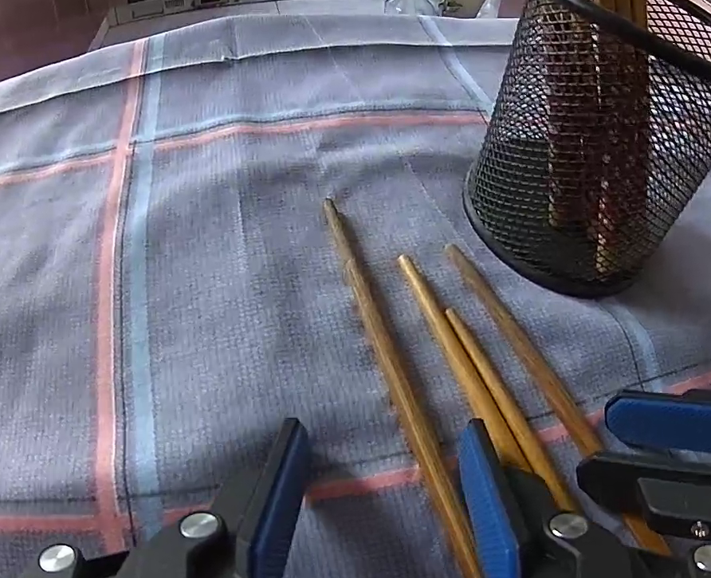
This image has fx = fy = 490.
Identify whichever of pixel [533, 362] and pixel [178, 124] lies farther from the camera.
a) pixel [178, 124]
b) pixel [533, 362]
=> a)
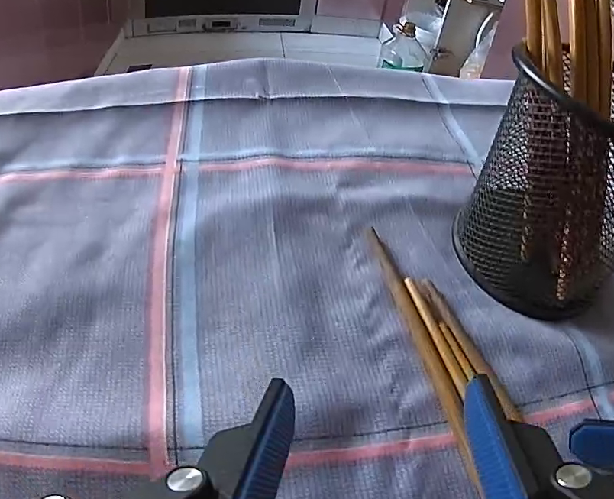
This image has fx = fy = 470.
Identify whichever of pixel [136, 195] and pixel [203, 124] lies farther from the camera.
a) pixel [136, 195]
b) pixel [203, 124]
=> b)
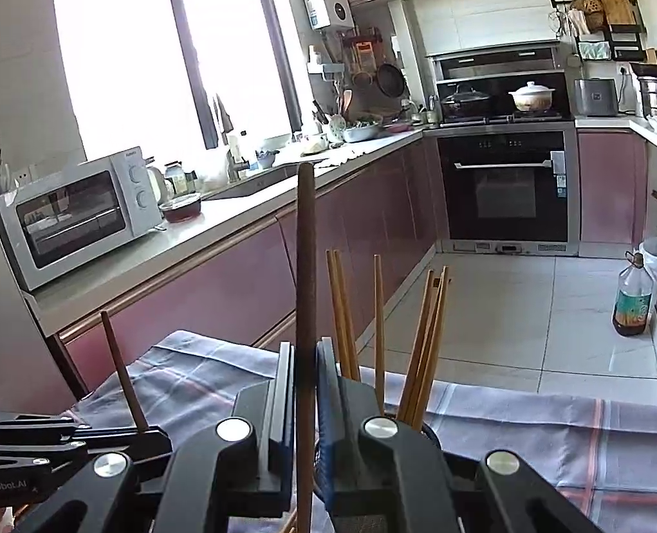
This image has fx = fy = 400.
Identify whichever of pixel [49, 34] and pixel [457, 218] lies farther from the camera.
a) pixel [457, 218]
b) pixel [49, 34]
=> a)
